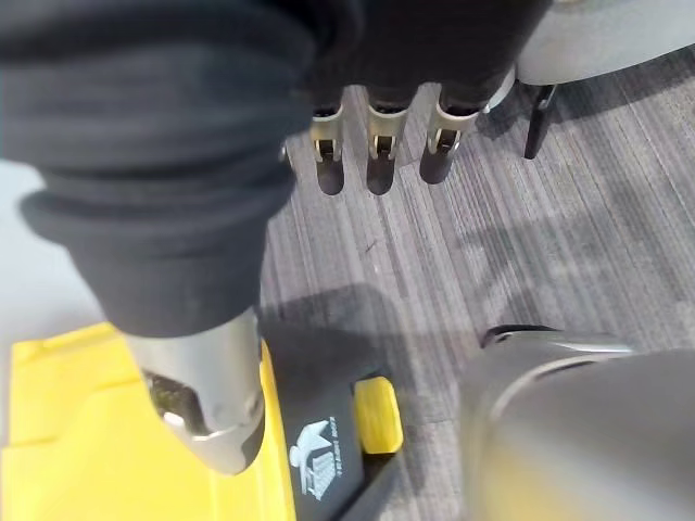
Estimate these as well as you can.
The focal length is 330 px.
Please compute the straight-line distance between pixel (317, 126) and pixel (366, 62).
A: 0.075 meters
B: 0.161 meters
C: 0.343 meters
A
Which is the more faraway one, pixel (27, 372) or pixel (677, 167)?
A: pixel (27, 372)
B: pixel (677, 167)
B
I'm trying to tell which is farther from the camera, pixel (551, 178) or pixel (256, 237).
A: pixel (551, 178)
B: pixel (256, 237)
A
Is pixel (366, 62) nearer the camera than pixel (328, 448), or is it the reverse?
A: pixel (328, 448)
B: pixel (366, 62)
B
